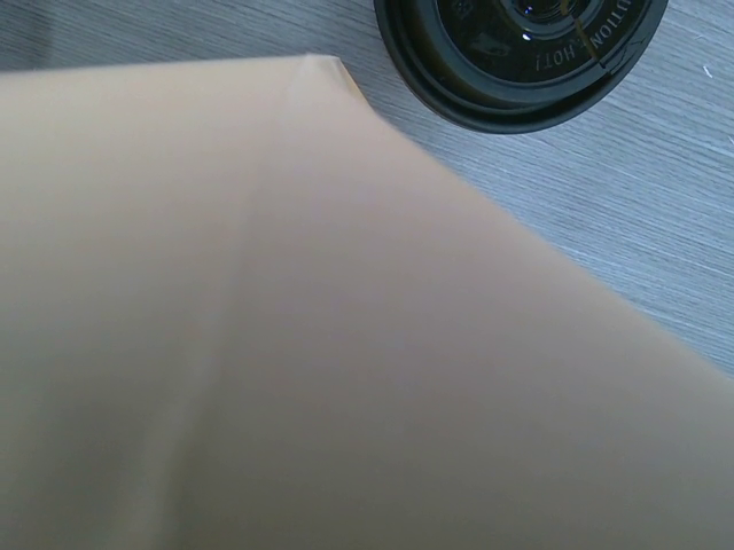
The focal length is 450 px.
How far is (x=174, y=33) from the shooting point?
0.225 metres

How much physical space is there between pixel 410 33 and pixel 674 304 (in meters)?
0.270

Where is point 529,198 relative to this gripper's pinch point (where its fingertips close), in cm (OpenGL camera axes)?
(9.8, 6.3, -11.5)

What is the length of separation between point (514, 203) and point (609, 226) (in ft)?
0.208

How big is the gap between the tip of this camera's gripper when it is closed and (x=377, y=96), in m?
0.145

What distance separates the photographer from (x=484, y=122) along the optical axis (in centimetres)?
13.8

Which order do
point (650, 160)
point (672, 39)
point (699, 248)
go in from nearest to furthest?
point (672, 39), point (650, 160), point (699, 248)

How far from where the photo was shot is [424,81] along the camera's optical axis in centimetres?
13.5

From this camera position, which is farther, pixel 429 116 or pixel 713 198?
pixel 713 198

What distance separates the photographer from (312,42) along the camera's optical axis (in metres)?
0.229

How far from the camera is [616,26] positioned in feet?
0.408

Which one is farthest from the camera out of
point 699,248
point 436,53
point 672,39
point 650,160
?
point 699,248

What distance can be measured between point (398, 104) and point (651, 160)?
15.3cm

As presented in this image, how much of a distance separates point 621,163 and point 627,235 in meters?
0.046

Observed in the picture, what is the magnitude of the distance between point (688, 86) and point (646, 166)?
46mm

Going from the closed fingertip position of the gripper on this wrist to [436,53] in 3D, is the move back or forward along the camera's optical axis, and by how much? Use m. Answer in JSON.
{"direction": "back", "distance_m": 0.025}

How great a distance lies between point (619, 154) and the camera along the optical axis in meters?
0.258

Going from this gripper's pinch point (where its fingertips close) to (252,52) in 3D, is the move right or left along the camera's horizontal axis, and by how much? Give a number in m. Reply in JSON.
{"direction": "left", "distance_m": 0.057}

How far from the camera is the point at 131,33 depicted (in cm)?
22.4

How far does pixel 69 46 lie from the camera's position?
0.737 ft

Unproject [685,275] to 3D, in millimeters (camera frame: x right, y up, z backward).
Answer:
(205, -1, -288)

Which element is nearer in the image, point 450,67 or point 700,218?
point 450,67

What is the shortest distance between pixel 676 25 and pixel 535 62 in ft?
0.565

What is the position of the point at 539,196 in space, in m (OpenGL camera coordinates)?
(0.101, 0.046, -0.265)

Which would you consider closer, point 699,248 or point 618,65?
point 618,65

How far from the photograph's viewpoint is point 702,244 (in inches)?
11.07

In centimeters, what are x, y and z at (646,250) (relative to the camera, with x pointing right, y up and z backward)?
(17.5, 1.5, -28.1)
